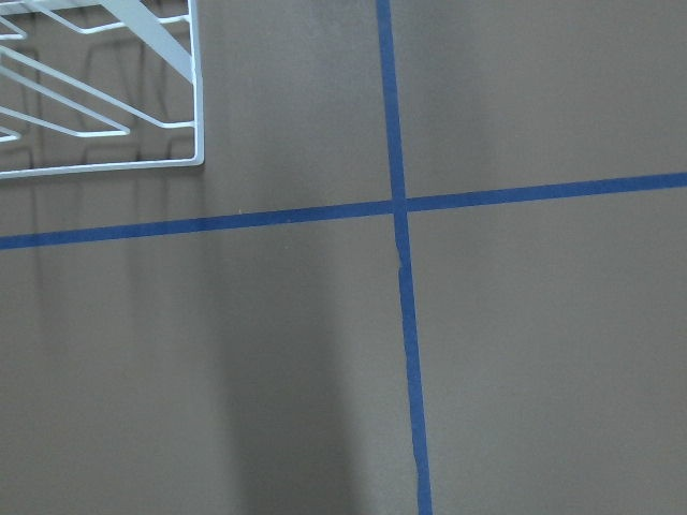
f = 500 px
### I want to know how far the spot at (180,74) is from the camera. [inches] Answer in a sentence.
The photo places the spot at (180,74) at a depth of 13.2 inches.

### Estimate the real-world distance between the spot at (458,34) and the spot at (538,483). [inches] Answer in a sentence.
The estimated distance from the spot at (538,483) to the spot at (458,34) is 12.7 inches.

### Estimate how far from the lens the spot at (538,483) is. [inches] Answer in a sentence.
In this image, the depth of the spot at (538,483) is roughly 13.6 inches.

